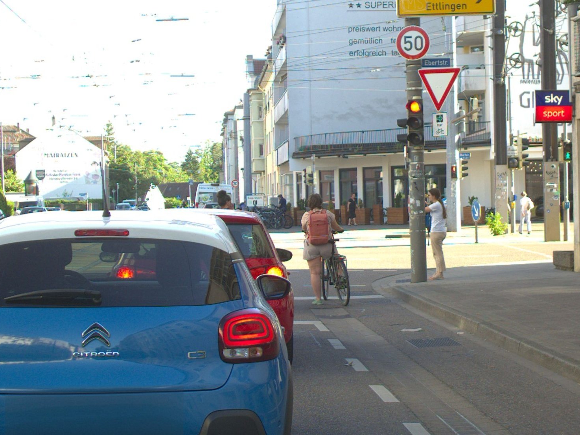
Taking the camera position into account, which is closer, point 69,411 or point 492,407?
point 69,411

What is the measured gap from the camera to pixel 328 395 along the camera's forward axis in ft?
35.7

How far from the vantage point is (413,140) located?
7425 cm

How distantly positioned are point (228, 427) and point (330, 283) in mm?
14793

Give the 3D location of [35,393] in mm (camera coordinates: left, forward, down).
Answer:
(1048, 5556, 721)

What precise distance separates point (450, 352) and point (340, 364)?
4.51 feet

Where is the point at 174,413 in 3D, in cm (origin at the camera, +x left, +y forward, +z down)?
(48, 556, 80)

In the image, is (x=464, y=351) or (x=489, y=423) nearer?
(x=489, y=423)

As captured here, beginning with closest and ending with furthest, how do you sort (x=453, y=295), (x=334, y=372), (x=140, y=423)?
(x=140, y=423) < (x=334, y=372) < (x=453, y=295)

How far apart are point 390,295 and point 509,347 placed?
765 centimetres

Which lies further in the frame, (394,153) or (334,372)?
(394,153)

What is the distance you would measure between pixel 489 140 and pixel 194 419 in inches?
2487

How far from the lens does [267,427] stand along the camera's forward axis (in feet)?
18.5

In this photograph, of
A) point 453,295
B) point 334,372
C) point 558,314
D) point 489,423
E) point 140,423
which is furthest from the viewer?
point 453,295

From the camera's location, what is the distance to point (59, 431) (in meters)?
5.51

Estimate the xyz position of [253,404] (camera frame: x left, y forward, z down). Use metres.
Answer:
(0.15, 5.67, 0.78)

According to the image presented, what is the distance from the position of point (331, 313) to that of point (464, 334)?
4.07 m

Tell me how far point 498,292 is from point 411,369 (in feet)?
22.9

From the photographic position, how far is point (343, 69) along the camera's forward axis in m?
73.9

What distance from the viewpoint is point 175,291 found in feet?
18.6

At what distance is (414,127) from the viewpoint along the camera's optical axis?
244 ft

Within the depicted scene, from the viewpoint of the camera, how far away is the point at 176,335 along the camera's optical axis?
5648mm

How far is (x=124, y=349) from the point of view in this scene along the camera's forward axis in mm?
5594
